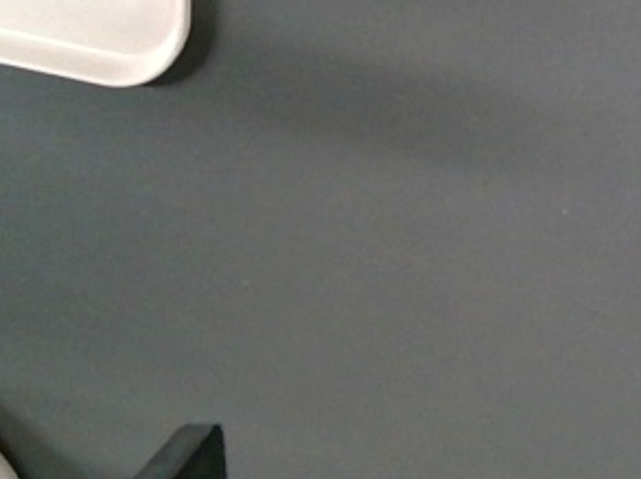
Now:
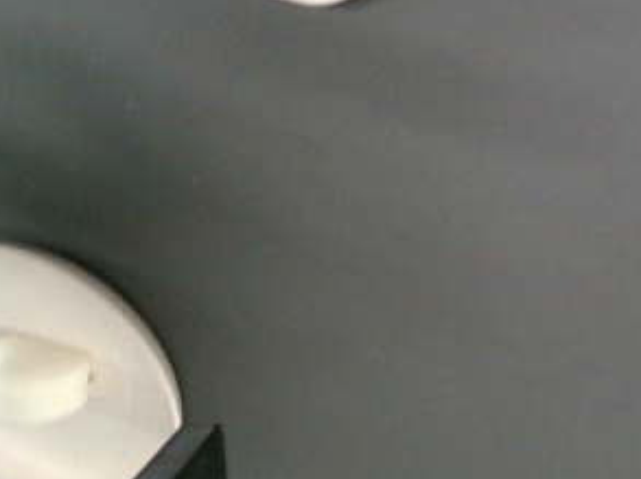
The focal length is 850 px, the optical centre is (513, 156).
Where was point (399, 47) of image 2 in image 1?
[224, 127]
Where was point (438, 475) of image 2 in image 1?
out of view
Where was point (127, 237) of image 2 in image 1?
out of view
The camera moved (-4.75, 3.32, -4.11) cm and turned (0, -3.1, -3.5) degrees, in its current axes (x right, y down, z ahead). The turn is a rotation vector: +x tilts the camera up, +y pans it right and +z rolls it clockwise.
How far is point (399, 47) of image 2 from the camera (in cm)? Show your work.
Match in image 1: (224, 127)
Lens distortion: small
Corrected for the turn = (224, 127) rotated by (0, 3.1, 3.5) degrees = (277, 112)
Parallax in x = 277 - 399 = -122 px
Pixels from centre = 277 - 513 = -236 px
Depth = (focal length * move right - pixels from centre * move ahead) / parallax = (850 * (-4.75) - (-236) * (-4.11)) / (-122) = (-4037.5 - 969.96) / (-122) = -5007.46 / (-122) = 41.0 cm
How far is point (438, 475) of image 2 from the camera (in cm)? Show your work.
Match in image 1: out of view, so can't triangulate
Depth by eye ≈ 51.2 cm
